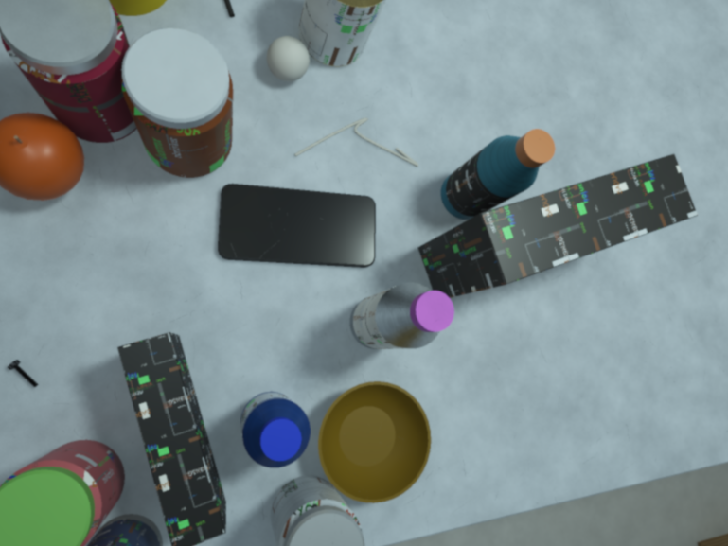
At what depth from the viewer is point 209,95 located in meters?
0.395

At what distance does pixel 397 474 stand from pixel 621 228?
0.304m

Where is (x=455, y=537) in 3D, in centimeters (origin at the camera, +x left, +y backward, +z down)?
(-23.3, -132.2, 67.1)

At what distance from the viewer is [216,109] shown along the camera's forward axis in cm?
39.7

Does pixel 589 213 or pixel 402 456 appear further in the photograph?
pixel 402 456

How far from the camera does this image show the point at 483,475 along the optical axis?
1.772 feet

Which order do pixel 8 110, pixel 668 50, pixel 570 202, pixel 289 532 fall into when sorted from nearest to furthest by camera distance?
pixel 289 532, pixel 570 202, pixel 8 110, pixel 668 50

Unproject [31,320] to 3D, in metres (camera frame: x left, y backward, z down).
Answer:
(0.289, -0.458, 0.041)

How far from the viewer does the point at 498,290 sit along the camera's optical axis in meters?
0.575

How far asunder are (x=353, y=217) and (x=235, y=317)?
0.154 metres

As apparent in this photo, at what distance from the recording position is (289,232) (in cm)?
51.7

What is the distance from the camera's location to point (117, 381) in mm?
468

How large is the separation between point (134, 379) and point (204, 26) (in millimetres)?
360

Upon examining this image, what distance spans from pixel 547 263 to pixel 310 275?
0.745 ft

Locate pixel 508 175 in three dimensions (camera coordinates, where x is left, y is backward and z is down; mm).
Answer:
(-129, -463, -87)

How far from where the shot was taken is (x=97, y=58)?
0.373m

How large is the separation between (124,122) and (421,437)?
15.72 inches

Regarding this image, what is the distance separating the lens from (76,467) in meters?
0.369

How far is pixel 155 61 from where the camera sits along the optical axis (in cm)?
38.9

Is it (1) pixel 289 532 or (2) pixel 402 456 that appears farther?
(2) pixel 402 456

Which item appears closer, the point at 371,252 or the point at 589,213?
the point at 589,213

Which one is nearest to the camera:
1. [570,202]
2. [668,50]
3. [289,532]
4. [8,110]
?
[289,532]

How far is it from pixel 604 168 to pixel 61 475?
0.627m
